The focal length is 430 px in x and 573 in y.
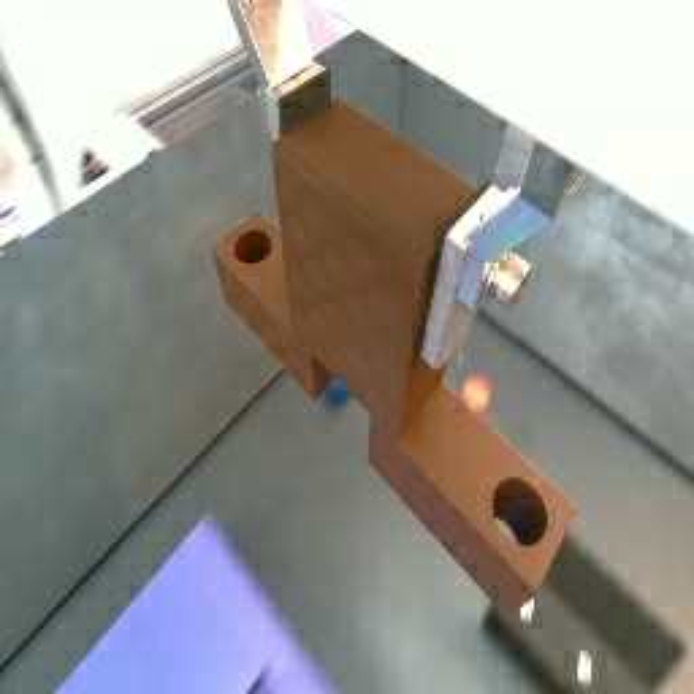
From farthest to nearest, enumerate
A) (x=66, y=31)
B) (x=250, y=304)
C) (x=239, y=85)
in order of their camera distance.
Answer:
(x=239, y=85) → (x=66, y=31) → (x=250, y=304)

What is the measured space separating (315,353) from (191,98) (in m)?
0.620

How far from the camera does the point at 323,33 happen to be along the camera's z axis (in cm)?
71.2

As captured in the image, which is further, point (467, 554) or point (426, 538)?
point (426, 538)

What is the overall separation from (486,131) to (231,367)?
36.4cm

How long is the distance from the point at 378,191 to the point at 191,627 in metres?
0.286

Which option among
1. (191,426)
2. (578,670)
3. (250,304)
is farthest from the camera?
(191,426)

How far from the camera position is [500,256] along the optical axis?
106 millimetres

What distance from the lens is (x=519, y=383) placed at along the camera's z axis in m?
0.478

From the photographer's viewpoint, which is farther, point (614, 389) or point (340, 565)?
point (614, 389)

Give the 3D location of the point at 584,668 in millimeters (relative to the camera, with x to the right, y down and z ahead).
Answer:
(196, 191, 336)

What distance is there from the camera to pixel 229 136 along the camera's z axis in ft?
1.443

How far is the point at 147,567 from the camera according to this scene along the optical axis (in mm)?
381

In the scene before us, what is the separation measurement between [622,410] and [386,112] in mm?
385

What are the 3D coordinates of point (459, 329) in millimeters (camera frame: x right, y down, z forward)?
(39, -5, 139)

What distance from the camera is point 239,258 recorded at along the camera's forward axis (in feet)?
0.780

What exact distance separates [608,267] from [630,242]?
0.087ft

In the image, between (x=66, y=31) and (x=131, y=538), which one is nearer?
(x=131, y=538)

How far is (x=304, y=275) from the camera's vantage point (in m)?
0.169

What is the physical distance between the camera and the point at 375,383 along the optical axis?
167 mm

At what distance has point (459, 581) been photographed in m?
0.377

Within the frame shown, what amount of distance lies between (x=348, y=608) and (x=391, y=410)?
0.817 feet

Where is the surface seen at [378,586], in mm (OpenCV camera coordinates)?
(35, 157, 375)
